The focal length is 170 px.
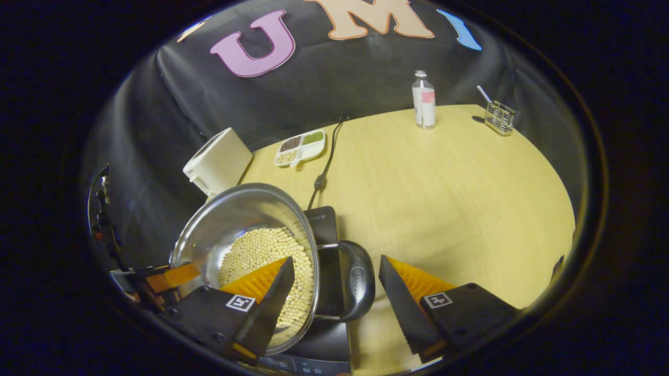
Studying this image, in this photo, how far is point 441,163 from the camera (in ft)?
0.88

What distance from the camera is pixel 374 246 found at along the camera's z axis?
20.9 centimetres

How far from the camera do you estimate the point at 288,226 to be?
210mm

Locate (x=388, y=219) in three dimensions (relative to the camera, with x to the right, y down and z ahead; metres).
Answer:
(0.076, 0.044, 0.231)

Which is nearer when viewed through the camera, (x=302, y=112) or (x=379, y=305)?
(x=379, y=305)

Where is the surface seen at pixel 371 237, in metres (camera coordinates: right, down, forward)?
(0.050, 0.071, 0.220)

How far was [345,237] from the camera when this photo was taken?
0.764ft

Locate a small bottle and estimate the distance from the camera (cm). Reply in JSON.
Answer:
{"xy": [423, 101], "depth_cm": 29.0}

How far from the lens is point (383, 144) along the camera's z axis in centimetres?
35.4

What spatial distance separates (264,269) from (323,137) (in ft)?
1.26

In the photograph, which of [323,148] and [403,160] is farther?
[323,148]

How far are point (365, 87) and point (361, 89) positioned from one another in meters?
0.01

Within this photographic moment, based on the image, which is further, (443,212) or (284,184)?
(284,184)

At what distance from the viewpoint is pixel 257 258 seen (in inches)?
7.73

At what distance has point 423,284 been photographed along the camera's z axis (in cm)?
8.7

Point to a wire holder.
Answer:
(499, 117)

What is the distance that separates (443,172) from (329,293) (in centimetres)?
27.6

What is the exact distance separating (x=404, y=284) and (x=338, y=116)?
0.54 meters

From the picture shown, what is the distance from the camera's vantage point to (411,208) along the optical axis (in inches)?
9.04
